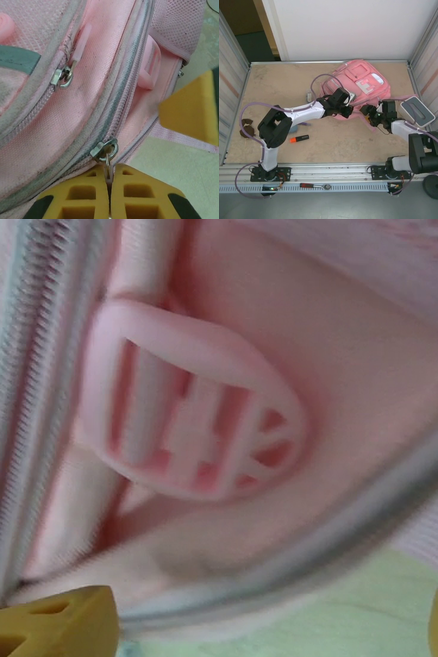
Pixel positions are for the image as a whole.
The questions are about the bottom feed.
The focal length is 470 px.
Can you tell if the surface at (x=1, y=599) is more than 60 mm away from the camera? yes
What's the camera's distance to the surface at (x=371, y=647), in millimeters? roughly 148 mm
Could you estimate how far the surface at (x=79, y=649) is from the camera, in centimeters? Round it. roughly 8 cm
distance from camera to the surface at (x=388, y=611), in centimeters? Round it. roughly 14 cm
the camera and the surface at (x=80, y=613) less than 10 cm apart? yes
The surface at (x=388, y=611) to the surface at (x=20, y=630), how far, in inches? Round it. roughly 4 in
